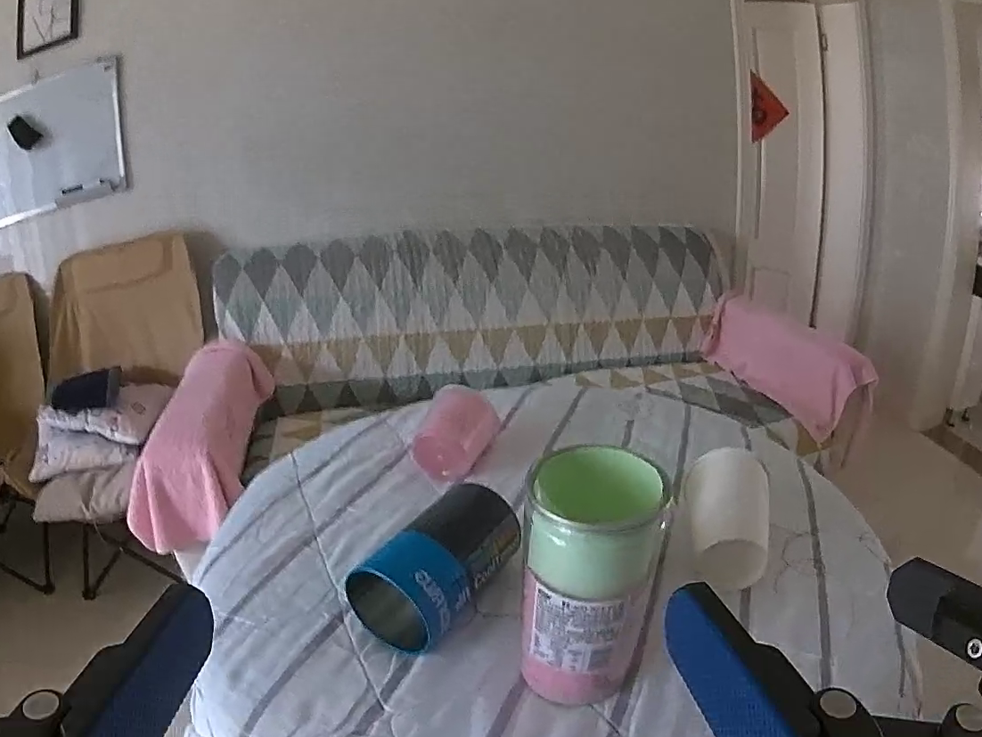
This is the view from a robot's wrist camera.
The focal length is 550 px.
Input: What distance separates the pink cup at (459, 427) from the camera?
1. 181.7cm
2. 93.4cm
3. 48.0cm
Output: 3.
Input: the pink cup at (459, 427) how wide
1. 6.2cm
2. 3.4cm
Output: 1.
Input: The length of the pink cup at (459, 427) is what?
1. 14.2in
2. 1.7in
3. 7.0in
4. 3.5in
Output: 4.
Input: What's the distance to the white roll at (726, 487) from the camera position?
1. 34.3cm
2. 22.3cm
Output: 1.
